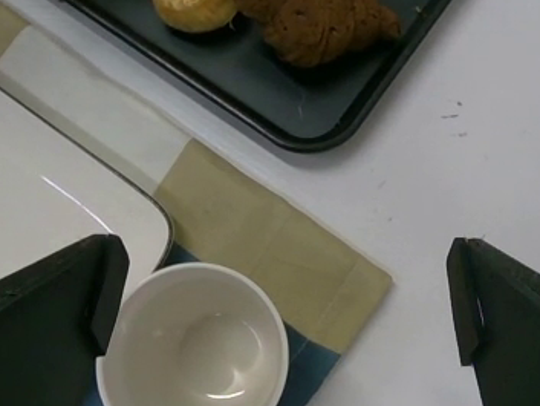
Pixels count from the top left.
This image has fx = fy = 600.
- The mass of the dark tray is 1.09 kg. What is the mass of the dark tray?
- It is 1.09 kg.
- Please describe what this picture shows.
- The picture shows a table seen from above between two dark gripper fingers, with a cup and part of a dish on a patterned cloth, and a tray holding baked-looking items at the top.
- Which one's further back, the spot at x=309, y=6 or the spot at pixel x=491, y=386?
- That would be the spot at x=309, y=6.
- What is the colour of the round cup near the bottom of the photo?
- White
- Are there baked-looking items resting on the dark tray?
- Yes, there are.
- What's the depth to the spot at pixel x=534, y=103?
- Looks like 38.1 cm.
